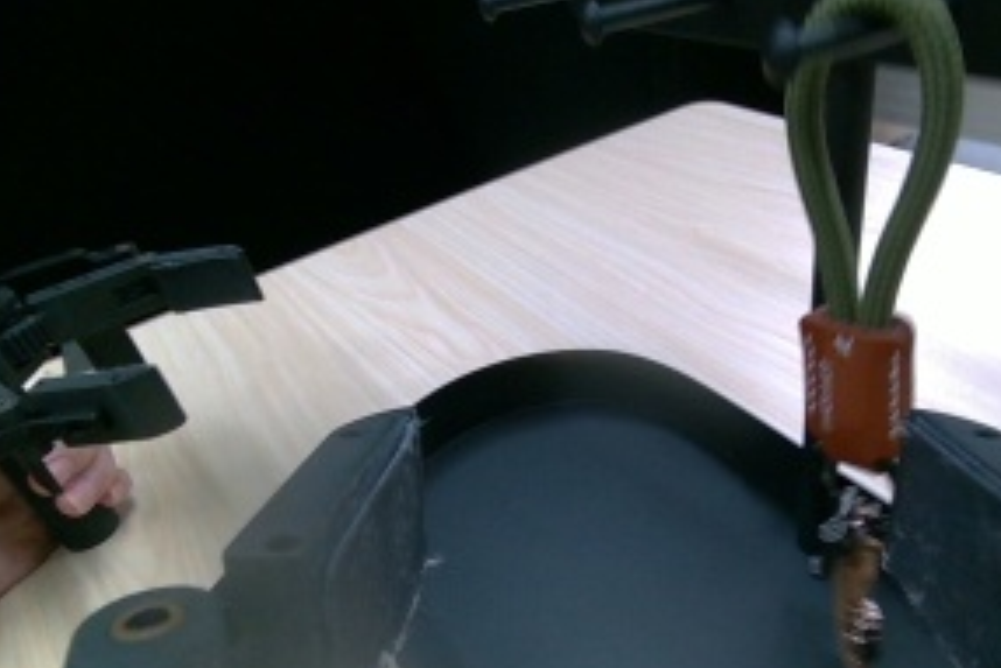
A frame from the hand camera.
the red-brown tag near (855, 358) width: 0.022 meters
